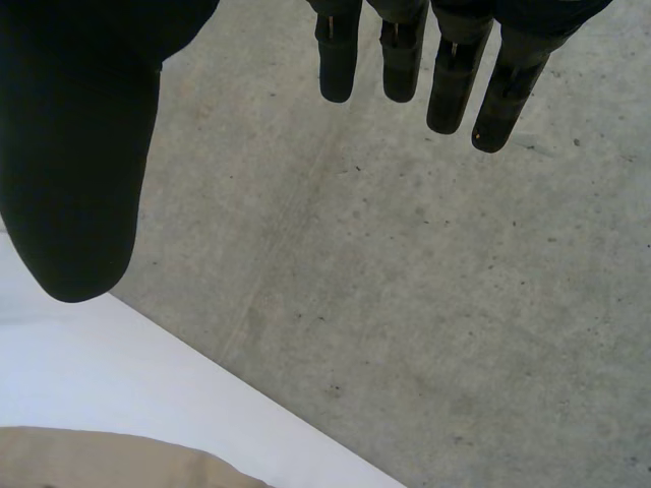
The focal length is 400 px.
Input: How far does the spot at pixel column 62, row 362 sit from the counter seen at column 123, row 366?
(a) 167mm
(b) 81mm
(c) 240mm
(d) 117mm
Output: b
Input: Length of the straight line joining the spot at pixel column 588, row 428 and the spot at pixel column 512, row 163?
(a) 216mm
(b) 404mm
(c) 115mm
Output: b
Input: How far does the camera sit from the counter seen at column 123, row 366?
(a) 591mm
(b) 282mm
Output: a
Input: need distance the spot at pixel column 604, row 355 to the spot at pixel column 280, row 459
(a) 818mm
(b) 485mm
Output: b
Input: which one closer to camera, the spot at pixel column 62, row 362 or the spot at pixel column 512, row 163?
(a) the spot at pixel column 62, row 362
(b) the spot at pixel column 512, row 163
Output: a
